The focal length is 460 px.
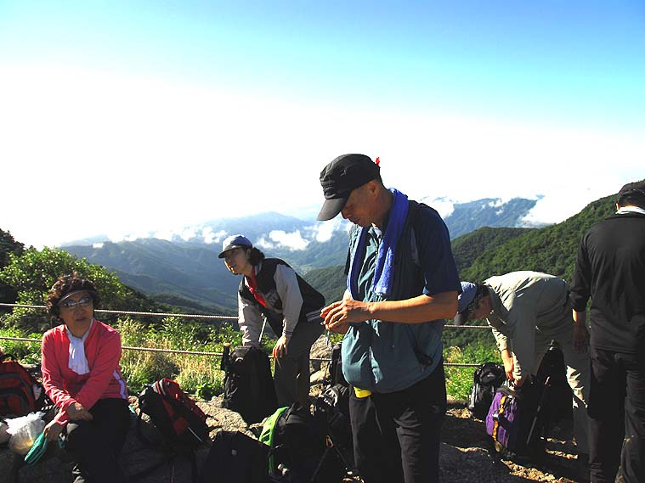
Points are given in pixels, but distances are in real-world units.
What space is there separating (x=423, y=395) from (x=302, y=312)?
1953 millimetres

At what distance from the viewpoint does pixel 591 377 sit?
10.2 feet

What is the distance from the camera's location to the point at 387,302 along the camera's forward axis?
2.14m

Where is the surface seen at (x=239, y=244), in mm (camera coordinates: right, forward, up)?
(-728, 4047, -23)

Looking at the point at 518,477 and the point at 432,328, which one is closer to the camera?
the point at 432,328

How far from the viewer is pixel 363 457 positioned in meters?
2.48

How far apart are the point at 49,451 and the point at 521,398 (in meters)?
3.76

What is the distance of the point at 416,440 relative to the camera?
2245mm

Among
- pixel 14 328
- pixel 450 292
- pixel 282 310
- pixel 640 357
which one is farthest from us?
pixel 14 328

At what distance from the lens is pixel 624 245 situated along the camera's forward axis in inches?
115

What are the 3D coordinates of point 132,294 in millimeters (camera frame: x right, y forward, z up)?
(-11203, 27398, -3171)

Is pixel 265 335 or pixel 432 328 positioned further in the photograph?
pixel 265 335

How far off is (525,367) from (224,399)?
2675 millimetres

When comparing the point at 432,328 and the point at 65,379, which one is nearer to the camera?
the point at 432,328

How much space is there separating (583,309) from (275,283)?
246 cm

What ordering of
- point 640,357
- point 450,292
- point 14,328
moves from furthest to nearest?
1. point 14,328
2. point 640,357
3. point 450,292

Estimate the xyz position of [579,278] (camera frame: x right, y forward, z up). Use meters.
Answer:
(1.85, 3.29, -0.26)

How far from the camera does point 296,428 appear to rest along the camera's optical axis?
3387 millimetres

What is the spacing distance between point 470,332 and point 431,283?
46766 millimetres

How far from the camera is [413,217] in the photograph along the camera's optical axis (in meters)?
2.24

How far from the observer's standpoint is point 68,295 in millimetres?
3497

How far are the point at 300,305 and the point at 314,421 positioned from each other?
1.00 meters

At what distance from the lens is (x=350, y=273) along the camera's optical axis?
2545mm
